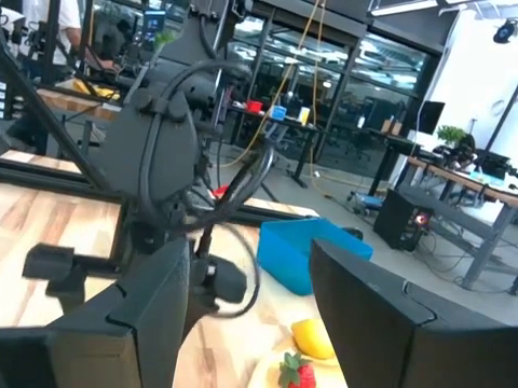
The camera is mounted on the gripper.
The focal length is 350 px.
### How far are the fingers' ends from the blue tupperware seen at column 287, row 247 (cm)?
Roughly 43.6 centimetres.

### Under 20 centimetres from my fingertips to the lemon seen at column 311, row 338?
No.

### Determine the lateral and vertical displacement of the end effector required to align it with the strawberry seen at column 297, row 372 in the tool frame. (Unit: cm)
6.0 centimetres to the right / 22.7 centimetres down.

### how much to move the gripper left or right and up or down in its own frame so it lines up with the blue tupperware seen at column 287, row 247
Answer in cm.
8.4 centimetres to the right / 20.8 centimetres down.

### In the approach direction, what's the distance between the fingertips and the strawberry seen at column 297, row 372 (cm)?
Roughly 16.1 centimetres.

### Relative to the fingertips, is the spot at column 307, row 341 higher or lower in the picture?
Lower.

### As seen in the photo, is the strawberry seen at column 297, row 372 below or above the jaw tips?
Below.

